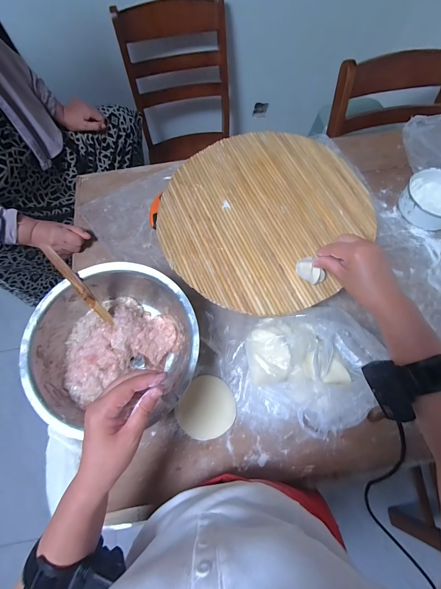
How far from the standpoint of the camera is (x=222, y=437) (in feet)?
1.572

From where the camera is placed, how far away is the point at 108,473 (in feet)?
0.903

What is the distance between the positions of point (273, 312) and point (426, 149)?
687 mm

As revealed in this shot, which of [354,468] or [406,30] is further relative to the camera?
[406,30]

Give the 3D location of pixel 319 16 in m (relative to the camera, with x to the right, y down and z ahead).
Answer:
(0.464, -1.296, 1.253)

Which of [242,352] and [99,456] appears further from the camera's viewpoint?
[242,352]

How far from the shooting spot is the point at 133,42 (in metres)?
1.023

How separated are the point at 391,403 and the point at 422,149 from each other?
0.746 m

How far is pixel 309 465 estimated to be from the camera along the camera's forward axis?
463mm

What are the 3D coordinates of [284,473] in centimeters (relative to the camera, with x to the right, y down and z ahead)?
(11.0, 30.6, 46.1)

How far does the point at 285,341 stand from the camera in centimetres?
46.6

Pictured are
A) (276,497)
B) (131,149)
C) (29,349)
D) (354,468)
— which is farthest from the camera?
(131,149)

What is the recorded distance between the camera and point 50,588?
0.835 ft

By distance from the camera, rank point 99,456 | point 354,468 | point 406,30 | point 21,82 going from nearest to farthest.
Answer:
point 99,456 → point 354,468 → point 21,82 → point 406,30

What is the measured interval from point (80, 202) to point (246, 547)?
738 millimetres

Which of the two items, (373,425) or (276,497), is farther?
(373,425)

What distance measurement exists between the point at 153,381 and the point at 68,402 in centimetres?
24.0

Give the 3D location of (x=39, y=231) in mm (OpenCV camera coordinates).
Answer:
(-397, -138, 589)

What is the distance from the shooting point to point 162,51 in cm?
108.4

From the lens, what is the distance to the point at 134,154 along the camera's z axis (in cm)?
92.7

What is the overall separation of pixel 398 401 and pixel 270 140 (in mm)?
540

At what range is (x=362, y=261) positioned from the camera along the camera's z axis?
356 mm

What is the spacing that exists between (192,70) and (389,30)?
0.919 meters
